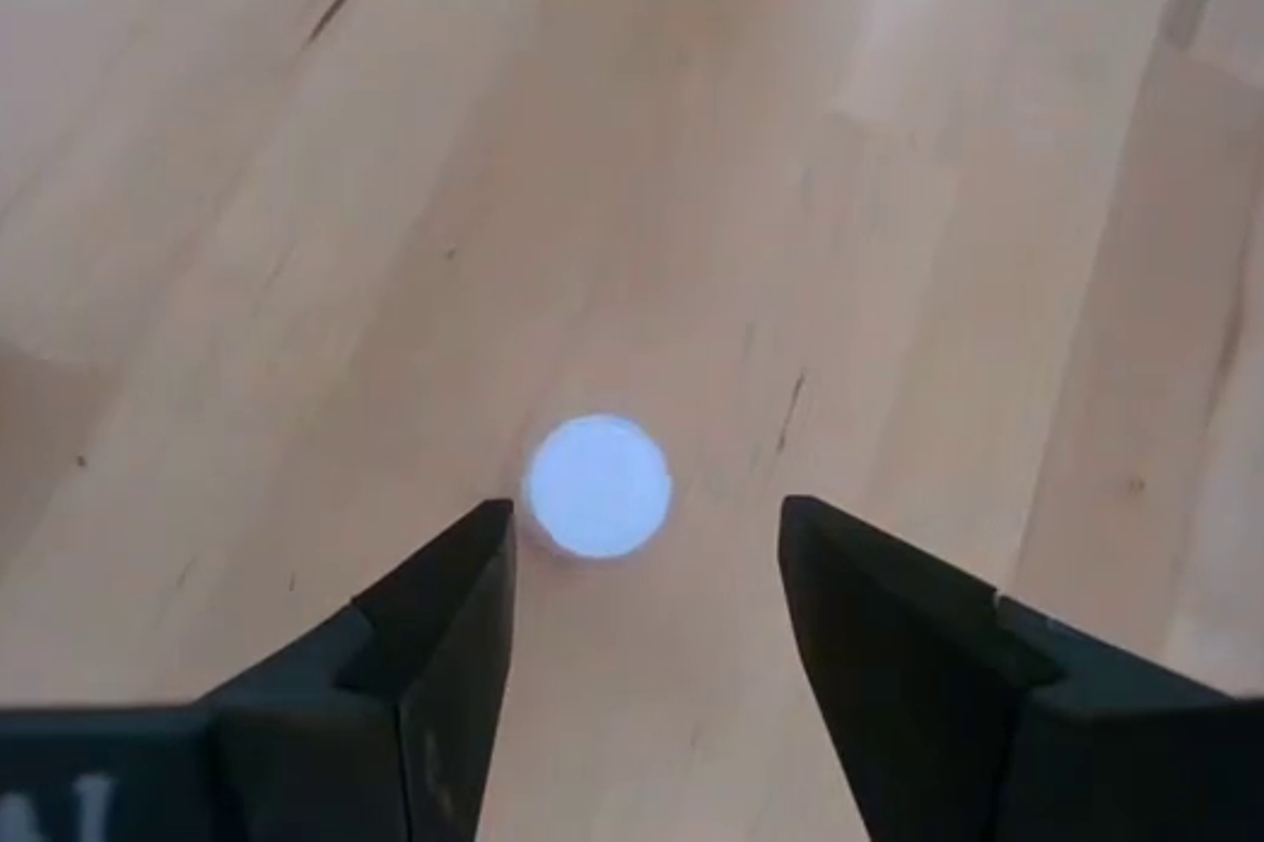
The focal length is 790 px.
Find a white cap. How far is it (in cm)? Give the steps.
Location: (599, 478)
Edge pixels: (549, 538), (650, 437)
Size in pixels = sqrt((650 - 549)^2 + (538 - 437)^2) = 143 px
True size ≈ 2.6 cm
Distance = focal length * true size / size in pixels = 790 * 2.6 / 143 = 14.4 cm
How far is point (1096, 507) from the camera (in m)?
0.224
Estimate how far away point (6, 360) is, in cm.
19.2
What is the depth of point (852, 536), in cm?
9.6
